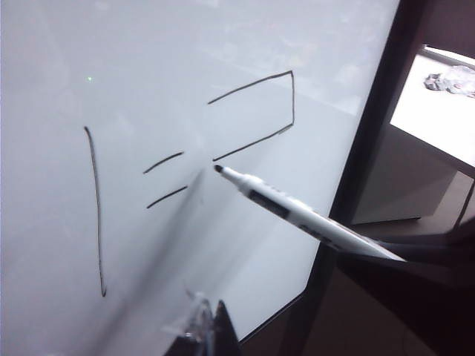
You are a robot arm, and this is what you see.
the marker pen aperture needed (millimeters): 14
the marker pen end-to-end length (millimeters): 118
